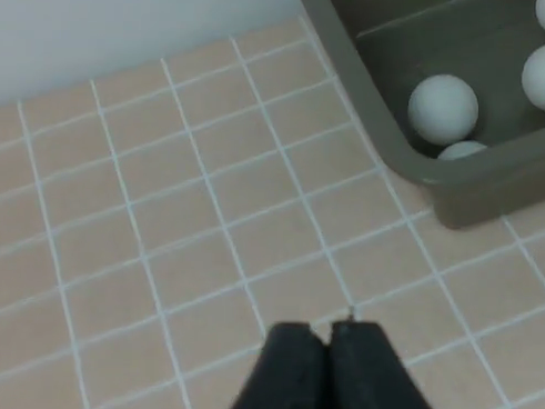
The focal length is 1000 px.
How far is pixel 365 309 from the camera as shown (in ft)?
1.750

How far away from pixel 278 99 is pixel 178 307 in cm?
15.6

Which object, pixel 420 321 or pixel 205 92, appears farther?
pixel 205 92

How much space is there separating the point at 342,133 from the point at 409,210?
0.235ft

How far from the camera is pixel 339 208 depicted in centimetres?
57.5

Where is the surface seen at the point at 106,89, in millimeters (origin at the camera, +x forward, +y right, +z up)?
(664, -110, 76)

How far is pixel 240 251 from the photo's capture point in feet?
1.863

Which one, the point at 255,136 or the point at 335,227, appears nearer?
the point at 335,227

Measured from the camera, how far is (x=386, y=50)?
64.4 cm

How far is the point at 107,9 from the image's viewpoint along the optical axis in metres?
0.641

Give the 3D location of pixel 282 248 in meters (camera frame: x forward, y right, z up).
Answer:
(0.565, 0.006, -0.025)

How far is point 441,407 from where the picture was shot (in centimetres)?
49.5

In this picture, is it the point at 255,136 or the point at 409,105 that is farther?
the point at 255,136

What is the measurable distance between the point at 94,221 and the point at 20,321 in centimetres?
7.3

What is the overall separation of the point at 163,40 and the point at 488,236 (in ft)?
0.865

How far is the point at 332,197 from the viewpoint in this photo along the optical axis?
58.1 cm

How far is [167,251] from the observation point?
22.68 inches

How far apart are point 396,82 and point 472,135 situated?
0.210 feet

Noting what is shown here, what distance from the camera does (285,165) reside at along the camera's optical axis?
1.973ft

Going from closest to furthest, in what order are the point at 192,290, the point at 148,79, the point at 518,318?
the point at 518,318 < the point at 192,290 < the point at 148,79

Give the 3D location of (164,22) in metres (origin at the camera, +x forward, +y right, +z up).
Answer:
(0.664, -0.072, 0.121)

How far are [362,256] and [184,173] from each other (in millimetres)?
126

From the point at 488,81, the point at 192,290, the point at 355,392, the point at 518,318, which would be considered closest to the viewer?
the point at 355,392
